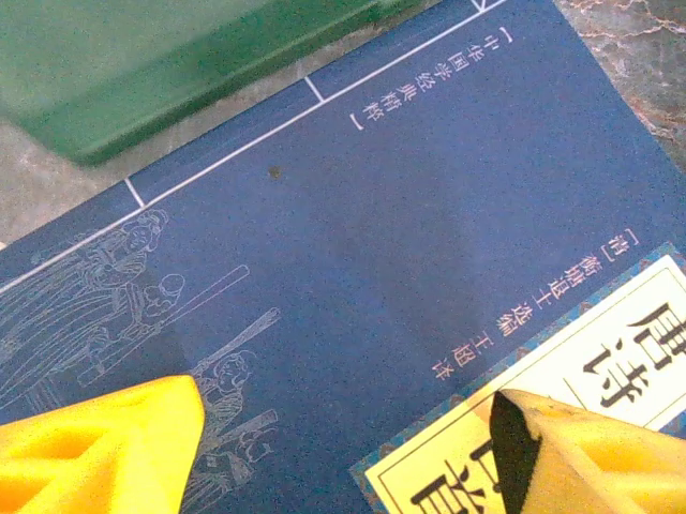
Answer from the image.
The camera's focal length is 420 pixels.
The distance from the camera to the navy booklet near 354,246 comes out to 10.5 cm.
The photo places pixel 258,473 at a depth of 9.8 cm.
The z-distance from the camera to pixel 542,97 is 11.4 cm.
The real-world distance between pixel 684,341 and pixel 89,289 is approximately 14.9 cm.
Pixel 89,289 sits 9.9 cm from the camera.
